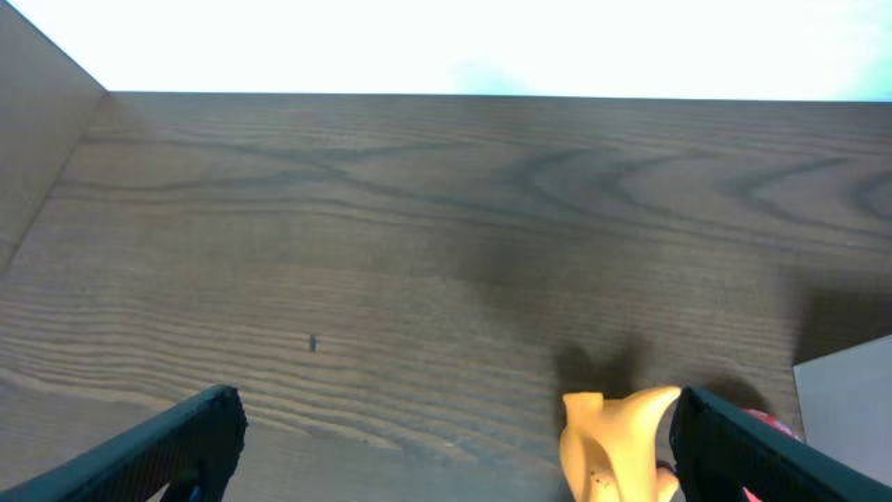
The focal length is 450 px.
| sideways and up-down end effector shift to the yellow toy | right: 0.098 metres, down: 0.152 metres |
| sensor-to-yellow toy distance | 0.276 metres |
